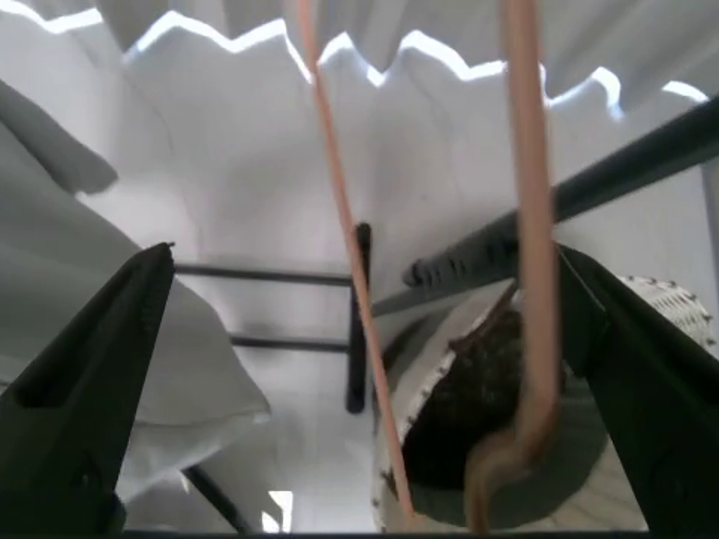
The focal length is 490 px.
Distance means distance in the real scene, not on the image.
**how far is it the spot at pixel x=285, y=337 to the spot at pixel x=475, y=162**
Just about 60.0 cm.

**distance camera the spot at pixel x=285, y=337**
Approximately 101.6 cm.

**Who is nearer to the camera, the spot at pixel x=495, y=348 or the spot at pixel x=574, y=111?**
That would be the spot at pixel x=495, y=348.

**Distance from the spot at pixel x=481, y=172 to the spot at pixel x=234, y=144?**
Just about 57.5 cm.

